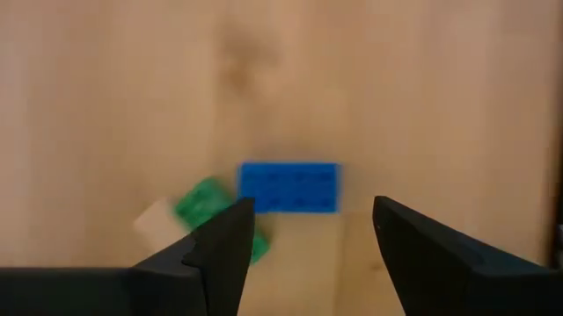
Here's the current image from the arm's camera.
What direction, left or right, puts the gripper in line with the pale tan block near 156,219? left
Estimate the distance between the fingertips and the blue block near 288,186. approx. 3.3 inches
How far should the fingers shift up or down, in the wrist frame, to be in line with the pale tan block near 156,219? down: 2.2 inches
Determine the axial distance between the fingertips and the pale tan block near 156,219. approx. 3.4 inches
